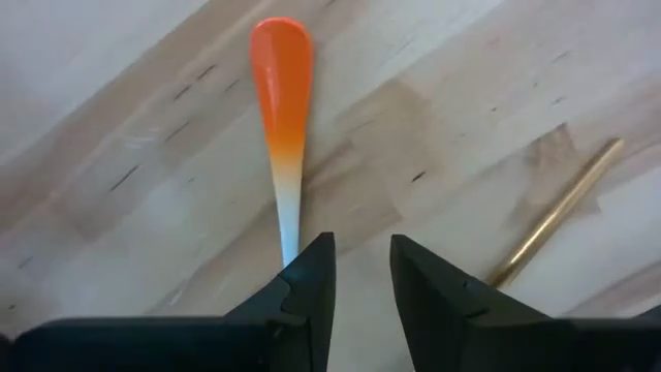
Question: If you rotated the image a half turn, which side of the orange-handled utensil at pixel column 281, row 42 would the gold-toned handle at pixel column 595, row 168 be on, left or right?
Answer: left

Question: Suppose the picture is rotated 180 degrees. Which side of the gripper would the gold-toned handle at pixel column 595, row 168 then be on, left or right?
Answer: left

